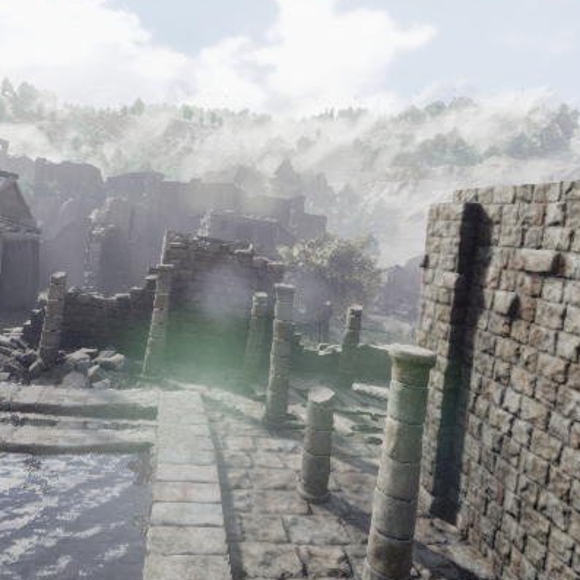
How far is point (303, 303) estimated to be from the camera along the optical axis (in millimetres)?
32563

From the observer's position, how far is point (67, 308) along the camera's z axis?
1738cm

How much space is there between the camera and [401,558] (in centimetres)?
681

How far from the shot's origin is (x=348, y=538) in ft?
30.4

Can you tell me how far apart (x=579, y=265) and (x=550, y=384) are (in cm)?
198

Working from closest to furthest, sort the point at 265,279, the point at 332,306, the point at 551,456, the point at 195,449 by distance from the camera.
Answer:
the point at 551,456 < the point at 195,449 < the point at 265,279 < the point at 332,306

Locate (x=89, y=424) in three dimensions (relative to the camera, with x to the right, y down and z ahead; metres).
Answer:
(-5.50, 3.62, 12.72)

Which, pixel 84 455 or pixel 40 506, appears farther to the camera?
pixel 84 455

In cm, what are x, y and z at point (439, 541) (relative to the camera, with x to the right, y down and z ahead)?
(274, 469, 978)

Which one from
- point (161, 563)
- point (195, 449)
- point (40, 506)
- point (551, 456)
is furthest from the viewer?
point (195, 449)

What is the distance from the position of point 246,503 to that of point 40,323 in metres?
11.8

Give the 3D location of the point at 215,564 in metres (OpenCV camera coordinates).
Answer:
(-1.16, 4.03, 7.36)

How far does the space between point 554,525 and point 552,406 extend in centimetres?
174

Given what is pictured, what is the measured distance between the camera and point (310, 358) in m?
20.4

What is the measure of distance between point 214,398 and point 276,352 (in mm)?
3222

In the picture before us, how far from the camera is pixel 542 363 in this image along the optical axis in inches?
329

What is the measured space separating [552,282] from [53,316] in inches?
542

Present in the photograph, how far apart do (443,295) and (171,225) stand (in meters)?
52.8

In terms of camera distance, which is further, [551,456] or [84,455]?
[84,455]

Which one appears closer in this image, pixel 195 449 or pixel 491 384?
pixel 491 384

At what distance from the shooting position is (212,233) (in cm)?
4467

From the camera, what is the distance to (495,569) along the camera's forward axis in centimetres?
925

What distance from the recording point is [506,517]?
9.01 metres
